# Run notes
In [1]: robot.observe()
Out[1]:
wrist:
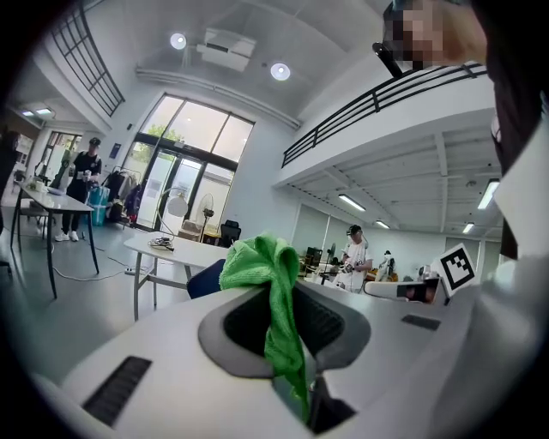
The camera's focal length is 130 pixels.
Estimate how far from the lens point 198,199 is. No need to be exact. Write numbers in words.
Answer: Three hundred thirty-three centimetres
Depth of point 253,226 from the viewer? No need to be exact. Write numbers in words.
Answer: Three hundred eighty-one centimetres
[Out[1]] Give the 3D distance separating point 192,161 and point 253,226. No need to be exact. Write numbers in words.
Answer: Two hundred sixty-seven centimetres
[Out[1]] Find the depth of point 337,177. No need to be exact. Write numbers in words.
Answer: Two hundred forty-nine centimetres
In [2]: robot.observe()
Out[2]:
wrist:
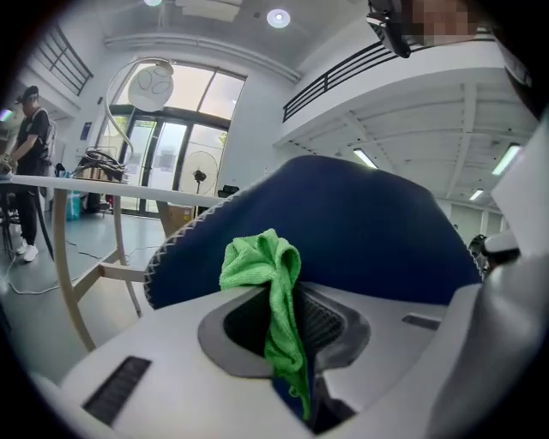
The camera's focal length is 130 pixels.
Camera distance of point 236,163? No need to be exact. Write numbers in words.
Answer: Two hundred ninety centimetres
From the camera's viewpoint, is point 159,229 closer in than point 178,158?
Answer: Yes
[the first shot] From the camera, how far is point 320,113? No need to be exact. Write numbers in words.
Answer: Three hundred five centimetres
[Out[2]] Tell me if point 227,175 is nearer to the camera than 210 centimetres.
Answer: No
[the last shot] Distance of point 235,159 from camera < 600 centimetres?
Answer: Yes
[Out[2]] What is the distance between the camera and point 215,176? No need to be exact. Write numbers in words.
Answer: Two hundred ninety-one centimetres
